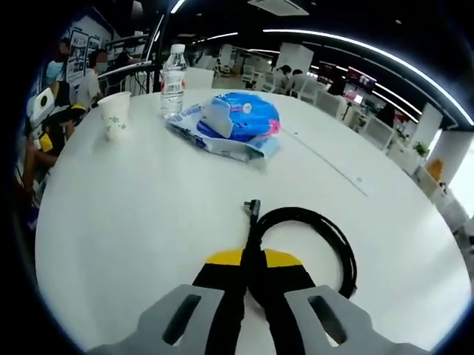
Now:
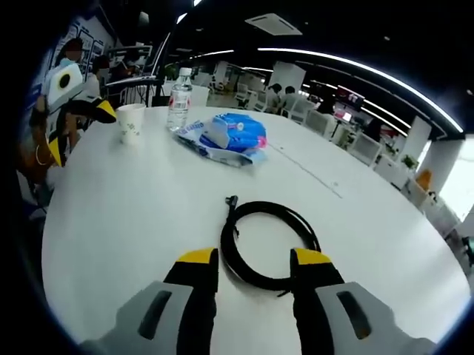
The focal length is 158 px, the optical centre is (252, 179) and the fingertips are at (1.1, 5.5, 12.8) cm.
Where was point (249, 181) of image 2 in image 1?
[260, 178]
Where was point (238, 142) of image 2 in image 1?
[244, 128]
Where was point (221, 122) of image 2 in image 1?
[223, 104]
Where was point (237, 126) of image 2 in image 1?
[243, 108]
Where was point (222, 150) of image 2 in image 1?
[224, 140]
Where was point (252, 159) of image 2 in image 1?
[262, 151]
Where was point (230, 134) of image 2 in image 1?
[234, 119]
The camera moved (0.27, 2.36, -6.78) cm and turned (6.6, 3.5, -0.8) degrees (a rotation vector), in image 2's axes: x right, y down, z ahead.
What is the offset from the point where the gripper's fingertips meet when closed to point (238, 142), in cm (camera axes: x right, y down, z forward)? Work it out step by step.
Same point in image 1: (244, 128)
Lens distortion: small
With the camera's turn undone = (244, 128) rotated by (-6.6, -3.5, 0.8) degrees = (235, 147)
Shift in y = 147 - 142 = 5 px, too small to triangulate
Depth ≈ 32.4 cm
Right of the camera ≈ -3.0 cm
Down from the camera ≈ -7.7 cm
Offset = (right, down, depth) - fingertips = (-3.0, -7.7, 32.4) - (1.1, 5.5, 12.8) = (-4.1, -13.2, 19.6) cm
Between the fingers? no
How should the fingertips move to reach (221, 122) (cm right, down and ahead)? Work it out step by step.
Same point in image 1: (223, 104)
Lens distortion: small
With the camera's turn undone = (223, 104) rotated by (-6.6, -3.5, 0.8) degrees = (215, 124)
Shift in x = 215 - 221 = -6 px, too small to triangulate
Depth ≈ 31.2 cm
Right of the camera ≈ -6.5 cm
Down from the camera ≈ -11.9 cm
Offset = (right, down, depth) - fingertips = (-6.5, -11.9, 31.2) - (1.1, 5.5, 12.8) = (-7.6, -17.4, 18.4) cm
Between the fingers? no
